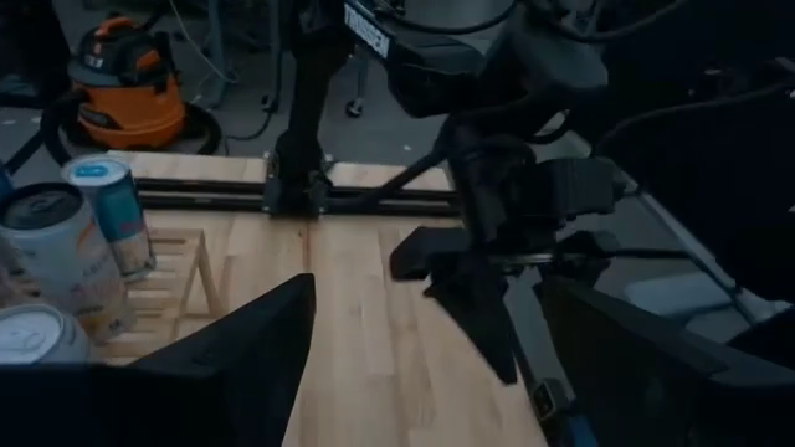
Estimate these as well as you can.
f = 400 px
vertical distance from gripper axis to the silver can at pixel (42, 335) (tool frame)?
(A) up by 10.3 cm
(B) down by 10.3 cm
(B) down by 10.3 cm
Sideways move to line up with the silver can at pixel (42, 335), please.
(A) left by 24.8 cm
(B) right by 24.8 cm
(A) left by 24.8 cm
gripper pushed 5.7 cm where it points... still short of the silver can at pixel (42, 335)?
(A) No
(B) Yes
(B) Yes
